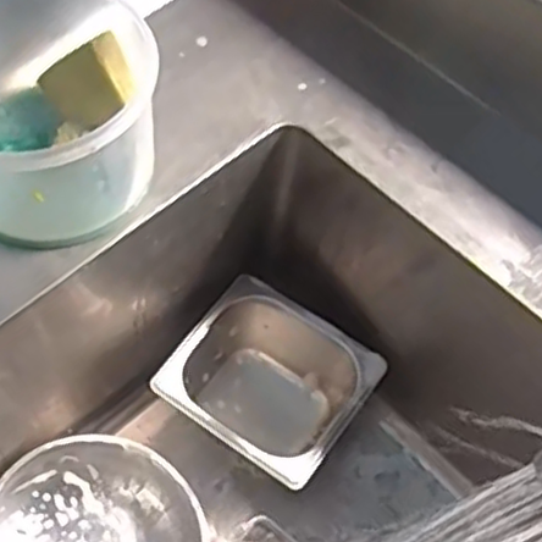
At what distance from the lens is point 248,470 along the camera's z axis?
85.2 cm

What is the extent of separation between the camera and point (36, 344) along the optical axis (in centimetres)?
67.7

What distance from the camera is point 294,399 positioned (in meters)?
0.91

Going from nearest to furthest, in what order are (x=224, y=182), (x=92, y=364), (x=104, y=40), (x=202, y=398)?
(x=104, y=40)
(x=224, y=182)
(x=92, y=364)
(x=202, y=398)

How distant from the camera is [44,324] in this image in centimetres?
66.4

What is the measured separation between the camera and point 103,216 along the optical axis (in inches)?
25.34

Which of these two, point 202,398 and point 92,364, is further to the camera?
point 202,398

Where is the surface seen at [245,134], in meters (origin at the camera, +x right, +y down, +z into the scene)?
(-0.024, -0.113, 0.727)

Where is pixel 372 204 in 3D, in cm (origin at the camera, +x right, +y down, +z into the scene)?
(8.1, -5.3, 72.6)

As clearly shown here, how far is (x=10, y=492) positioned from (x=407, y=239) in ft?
1.44

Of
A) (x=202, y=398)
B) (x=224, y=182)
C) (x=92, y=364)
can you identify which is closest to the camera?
(x=224, y=182)

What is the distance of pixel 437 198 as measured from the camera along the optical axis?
70.4cm

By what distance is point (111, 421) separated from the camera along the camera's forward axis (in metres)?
0.88

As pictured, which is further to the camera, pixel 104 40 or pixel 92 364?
pixel 92 364

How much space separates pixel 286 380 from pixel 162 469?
0.18 m

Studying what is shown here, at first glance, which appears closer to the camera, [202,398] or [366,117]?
[366,117]

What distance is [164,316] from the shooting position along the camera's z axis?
33.01 inches

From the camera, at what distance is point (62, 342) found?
2.364 feet

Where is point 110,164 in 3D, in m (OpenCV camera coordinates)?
(-0.115, -0.075, 0.599)

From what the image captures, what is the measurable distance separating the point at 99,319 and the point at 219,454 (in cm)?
22.4

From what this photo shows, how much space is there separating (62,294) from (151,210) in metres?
0.10

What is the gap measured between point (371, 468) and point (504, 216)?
12.16 inches

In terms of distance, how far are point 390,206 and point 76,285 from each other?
10.36 inches
